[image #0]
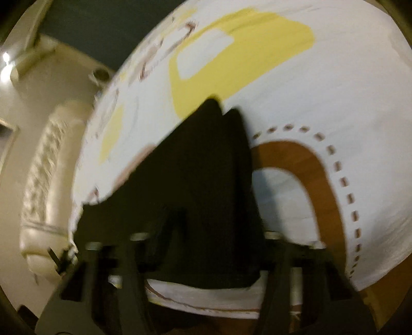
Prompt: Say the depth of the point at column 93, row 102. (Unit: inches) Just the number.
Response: 63.5

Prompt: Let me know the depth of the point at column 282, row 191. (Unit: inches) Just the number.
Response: 3.8

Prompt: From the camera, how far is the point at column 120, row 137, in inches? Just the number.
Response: 13.3

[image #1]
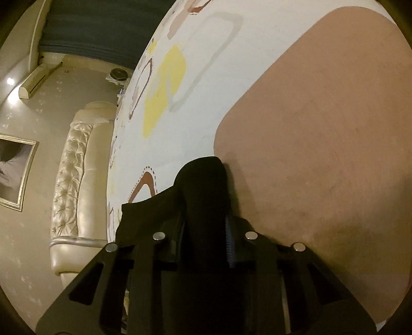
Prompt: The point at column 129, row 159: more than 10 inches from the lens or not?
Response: Yes

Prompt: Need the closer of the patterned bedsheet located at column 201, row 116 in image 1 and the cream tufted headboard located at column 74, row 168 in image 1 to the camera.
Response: patterned bedsheet

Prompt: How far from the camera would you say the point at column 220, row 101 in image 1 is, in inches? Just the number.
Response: 4.8

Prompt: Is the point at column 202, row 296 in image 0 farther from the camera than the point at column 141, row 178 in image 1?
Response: No

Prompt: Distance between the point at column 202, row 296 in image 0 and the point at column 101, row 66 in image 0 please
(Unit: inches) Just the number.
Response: 131.2

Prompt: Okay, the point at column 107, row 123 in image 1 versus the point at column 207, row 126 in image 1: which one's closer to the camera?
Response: point at column 207, row 126 in image 1

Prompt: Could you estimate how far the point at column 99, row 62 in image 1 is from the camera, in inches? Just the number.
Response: 76.4

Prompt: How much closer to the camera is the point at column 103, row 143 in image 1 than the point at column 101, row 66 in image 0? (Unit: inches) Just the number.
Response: 28.1

